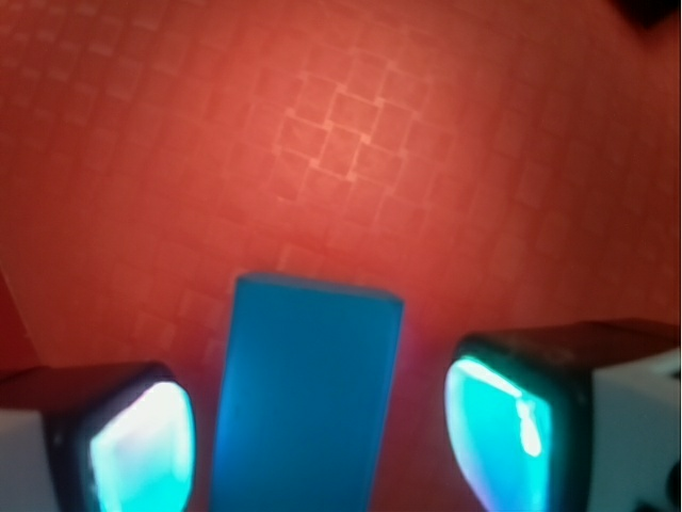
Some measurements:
The spot at pixel <526, 82>: less than 50 millimetres from camera? True or false?
Answer:
False.
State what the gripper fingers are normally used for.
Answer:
Grasping and holding objects
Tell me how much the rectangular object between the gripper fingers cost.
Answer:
I can't tell its price from the photo.
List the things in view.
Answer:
A blue block, two gripper fingers, a red textured surface
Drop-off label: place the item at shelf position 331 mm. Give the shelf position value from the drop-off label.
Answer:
The shelf position on the label is 331 mm.
